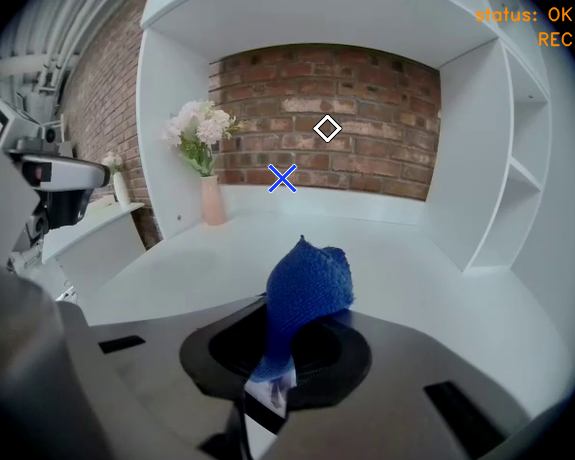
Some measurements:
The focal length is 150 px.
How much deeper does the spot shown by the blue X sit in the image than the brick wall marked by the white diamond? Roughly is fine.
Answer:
around 4 inches
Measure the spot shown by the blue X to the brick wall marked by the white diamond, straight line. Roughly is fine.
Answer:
around 9 inches
